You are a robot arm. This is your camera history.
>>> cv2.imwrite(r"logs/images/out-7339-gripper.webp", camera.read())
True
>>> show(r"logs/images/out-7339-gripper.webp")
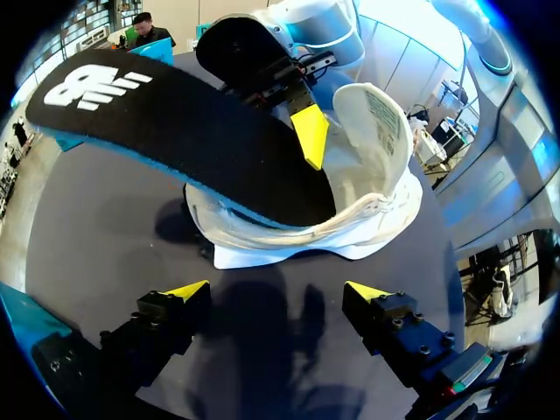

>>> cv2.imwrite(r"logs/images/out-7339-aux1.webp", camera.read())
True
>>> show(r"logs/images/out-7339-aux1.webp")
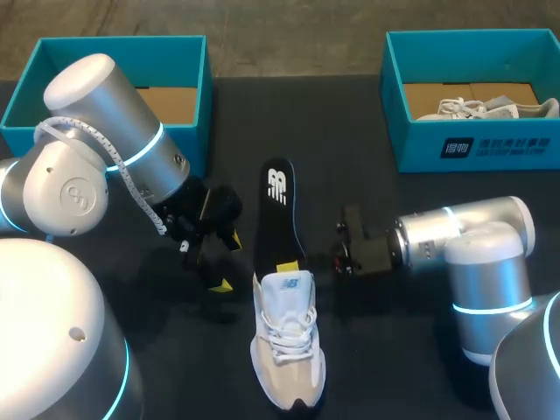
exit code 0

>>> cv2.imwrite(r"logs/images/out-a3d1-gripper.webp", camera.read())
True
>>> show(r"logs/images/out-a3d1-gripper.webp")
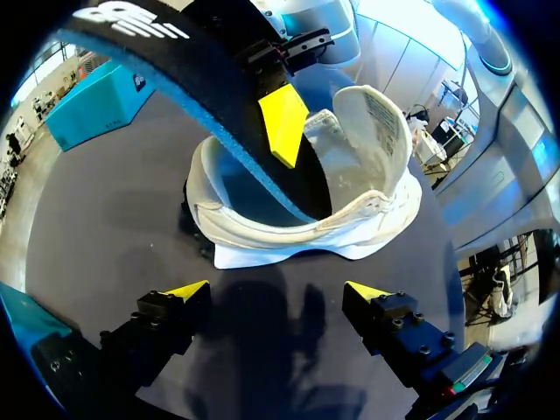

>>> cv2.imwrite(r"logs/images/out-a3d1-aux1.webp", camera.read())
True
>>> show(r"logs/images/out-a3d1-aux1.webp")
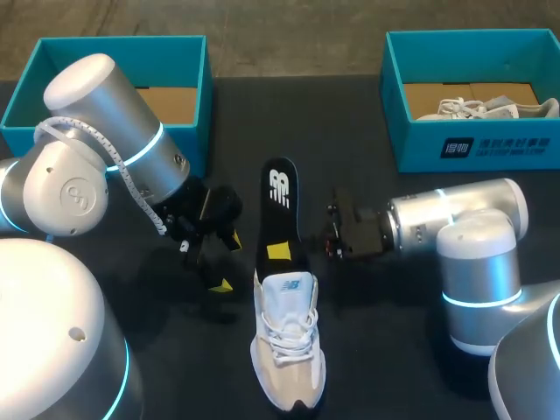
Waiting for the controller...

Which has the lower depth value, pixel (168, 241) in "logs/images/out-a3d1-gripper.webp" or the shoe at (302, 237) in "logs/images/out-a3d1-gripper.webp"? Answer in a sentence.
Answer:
The nearer one is the shoe at (302, 237) in "logs/images/out-a3d1-gripper.webp".
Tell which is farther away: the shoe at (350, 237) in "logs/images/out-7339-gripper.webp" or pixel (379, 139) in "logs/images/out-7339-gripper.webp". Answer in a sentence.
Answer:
That's the shoe at (350, 237) in "logs/images/out-7339-gripper.webp".
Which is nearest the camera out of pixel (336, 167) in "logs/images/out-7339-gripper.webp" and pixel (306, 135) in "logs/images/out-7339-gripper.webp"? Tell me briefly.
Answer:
Closer: pixel (306, 135) in "logs/images/out-7339-gripper.webp"
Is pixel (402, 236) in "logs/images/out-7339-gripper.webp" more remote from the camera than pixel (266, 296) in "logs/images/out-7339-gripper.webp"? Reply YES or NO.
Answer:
YES
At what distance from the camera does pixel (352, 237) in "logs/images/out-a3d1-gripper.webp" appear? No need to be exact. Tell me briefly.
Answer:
Maybe 6 inches.
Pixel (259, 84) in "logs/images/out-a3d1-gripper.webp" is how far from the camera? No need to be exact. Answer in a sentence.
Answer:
The depth is 4 inches.
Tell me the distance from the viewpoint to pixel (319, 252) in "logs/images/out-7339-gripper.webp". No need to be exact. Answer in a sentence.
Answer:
That's 8 inches.
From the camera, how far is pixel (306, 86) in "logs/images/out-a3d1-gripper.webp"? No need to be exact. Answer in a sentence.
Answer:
The depth is 16 inches.
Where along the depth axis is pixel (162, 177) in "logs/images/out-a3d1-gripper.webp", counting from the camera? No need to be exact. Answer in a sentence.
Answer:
I'd say 9 inches.
